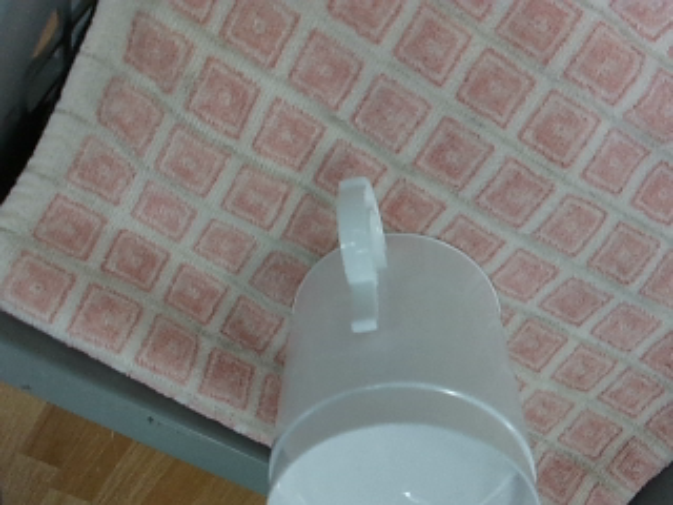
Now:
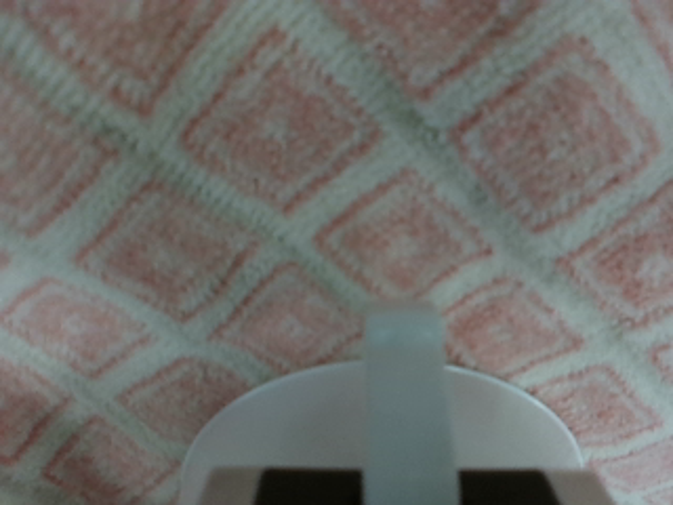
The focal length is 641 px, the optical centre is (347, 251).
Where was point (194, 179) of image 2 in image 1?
[260, 163]
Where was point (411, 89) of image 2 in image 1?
[331, 108]
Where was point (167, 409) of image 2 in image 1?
[271, 284]
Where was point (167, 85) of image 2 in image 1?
[243, 127]
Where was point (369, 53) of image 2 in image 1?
[312, 99]
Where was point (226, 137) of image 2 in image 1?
[268, 143]
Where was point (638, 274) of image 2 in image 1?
[449, 163]
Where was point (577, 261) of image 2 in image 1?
[421, 163]
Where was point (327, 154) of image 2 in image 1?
[308, 142]
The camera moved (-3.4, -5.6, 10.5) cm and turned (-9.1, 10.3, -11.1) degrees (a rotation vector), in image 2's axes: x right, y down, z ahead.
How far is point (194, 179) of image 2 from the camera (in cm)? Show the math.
Same point in image 1: (260, 163)
Lens distortion: small
Corrected for the turn = (260, 163) rotated by (9.1, -10.3, 11.1) degrees = (164, 22)
Parallax in y = 22 - 179 = -157 px
Pixels from centre = 22 - 251 = -229 px
Depth = (focal length · move down - pixels from centre · move ahead) / parallax = (641 · (-5.6) - (-229) · 10.5) / (-157) = (-3589.6 - (-2404.5)) / (-157) = -1185.1 / (-157) = 7.5 cm
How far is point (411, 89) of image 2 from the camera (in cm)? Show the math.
Same point in image 1: (331, 108)
Lens distortion: small
Corrected for the turn = (331, 108) rotated by (9.1, -10.3, 11.1) degrees = (251, -19)
Parallax in x = 251 - 411 = -160 px
Pixels from centre = 251 - 347 = -96 px
Depth = (focal length · move right - pixels from centre · move ahead) / parallax = (641 · (-3.4) - (-96) · 10.5) / (-160) = (-2179.4 - (-1008)) / (-160) = -1171.4 / (-160) = 7.3 cm
